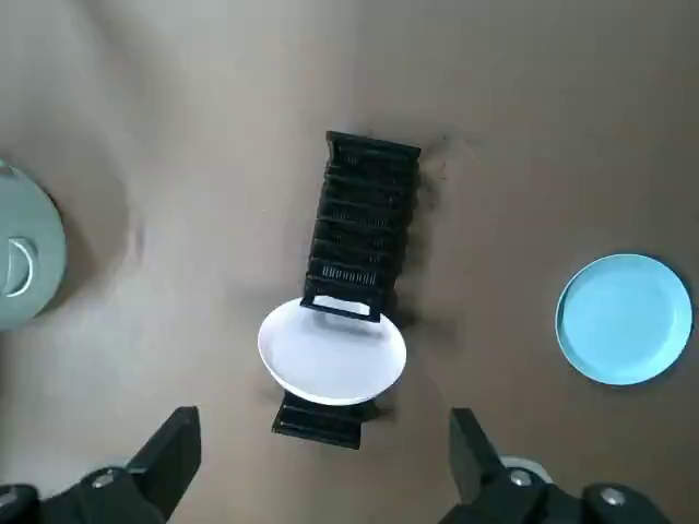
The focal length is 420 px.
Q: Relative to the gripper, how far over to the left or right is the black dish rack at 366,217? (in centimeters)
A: right: 2.8
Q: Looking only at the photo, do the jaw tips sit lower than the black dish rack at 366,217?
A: yes
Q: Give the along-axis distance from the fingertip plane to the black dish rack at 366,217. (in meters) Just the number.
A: 0.428
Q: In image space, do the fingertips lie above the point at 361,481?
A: yes
